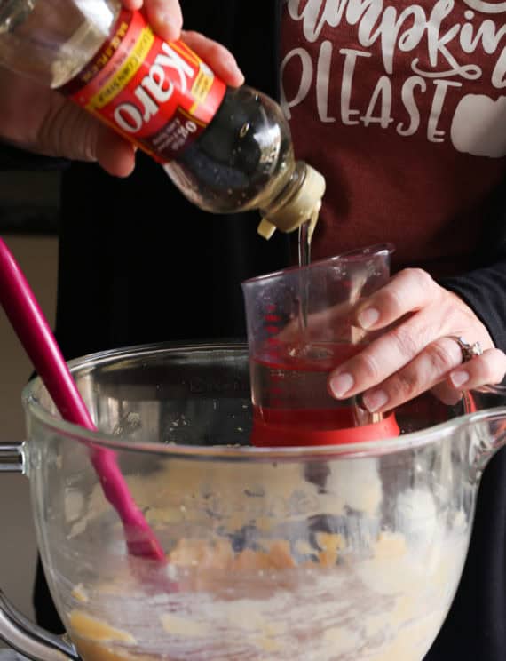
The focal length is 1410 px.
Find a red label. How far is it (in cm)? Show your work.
Pixel: (147, 88)
Opposite edges: (96, 56), (208, 123)
Size in the image = √((208 − 96)² + (123 − 56)²) = 131 px
Physical size ≈ 6.3 cm
Distance = focal length × physical size / size in the image = 1410 × 6.3 / 131 = 67.8 cm
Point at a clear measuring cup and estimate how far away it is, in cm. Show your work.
Pixel: (310, 348)
Opposite edges: (296, 444), (324, 259)
Size in the image = √((324 − 296)² + (444 − 259)²) = 187 px
Physical size ≈ 10.2 cm
Distance = focal length × physical size / size in the image = 1410 × 10.2 / 187 = 76.9 cm
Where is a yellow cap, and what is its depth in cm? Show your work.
Pixel: (296, 206)
Opposite edges: (264, 238), (324, 179)
Size in the image = √((324 − 264)² + (238 − 179)²) = 84 px
Physical size ≈ 4.5 cm
Distance = focal length × physical size / size in the image = 1410 × 4.5 / 84 = 75.5 cm
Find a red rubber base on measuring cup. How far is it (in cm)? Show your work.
Pixel: (316, 428)
Opposite edges: (252, 428), (399, 430)
Size in the image = √((399 − 252)² + (430 − 428)²) = 147 px
Physical size ≈ 7.8 cm
Distance = focal length × physical size / size in the image = 1410 × 7.8 / 147 = 74.8 cm
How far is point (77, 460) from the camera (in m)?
0.65
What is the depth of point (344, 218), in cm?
94.0
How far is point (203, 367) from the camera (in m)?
0.81
